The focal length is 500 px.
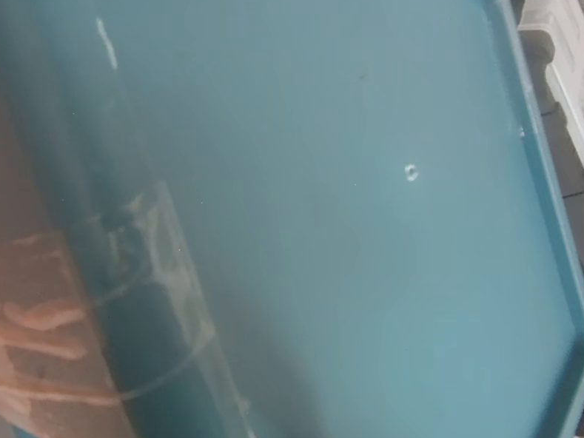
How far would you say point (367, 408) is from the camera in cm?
12.1

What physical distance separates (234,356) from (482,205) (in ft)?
0.356

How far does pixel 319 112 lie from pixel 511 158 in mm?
102

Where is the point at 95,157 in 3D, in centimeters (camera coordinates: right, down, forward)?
(-2.5, -0.7, 6.0)

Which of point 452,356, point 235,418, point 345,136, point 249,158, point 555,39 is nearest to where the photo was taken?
point 235,418

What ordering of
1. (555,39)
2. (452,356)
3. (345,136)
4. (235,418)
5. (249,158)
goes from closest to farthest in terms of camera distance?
1. (235,418)
2. (249,158)
3. (345,136)
4. (452,356)
5. (555,39)

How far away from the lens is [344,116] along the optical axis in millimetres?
124

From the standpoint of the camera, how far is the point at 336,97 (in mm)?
122

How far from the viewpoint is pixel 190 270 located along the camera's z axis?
0.069 metres

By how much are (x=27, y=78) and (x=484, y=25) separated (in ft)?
0.563

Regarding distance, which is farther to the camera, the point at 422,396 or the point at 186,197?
the point at 422,396

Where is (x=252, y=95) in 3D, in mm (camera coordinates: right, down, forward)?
(-8, -23, 100)

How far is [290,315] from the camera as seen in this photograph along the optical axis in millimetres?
104

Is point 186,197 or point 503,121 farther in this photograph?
point 503,121

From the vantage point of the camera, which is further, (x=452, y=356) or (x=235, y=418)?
(x=452, y=356)

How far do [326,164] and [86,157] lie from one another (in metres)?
0.066

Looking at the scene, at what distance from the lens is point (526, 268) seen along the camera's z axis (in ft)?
0.631

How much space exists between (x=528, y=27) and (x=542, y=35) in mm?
12

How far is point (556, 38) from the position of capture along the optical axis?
1.394 feet

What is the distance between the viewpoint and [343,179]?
0.121 meters

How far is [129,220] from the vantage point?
0.061 m

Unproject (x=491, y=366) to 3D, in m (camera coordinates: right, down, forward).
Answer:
(0.054, 0.039, 0.167)

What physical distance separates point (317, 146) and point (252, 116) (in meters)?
0.020
